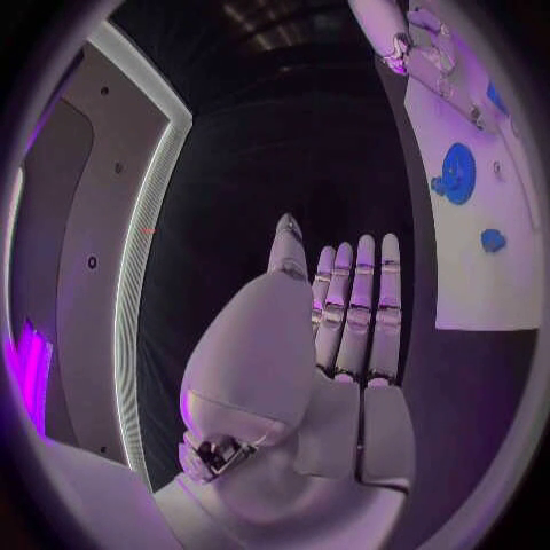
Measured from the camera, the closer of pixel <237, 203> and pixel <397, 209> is pixel <397, 209>.
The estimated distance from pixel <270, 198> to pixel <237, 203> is 194mm.
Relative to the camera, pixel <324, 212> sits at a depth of 626mm.
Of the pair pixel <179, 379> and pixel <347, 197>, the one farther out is pixel <179, 379>.
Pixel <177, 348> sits 765mm from the camera.
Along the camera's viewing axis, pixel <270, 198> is 733mm out.
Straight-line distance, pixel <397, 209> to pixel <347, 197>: 212mm.
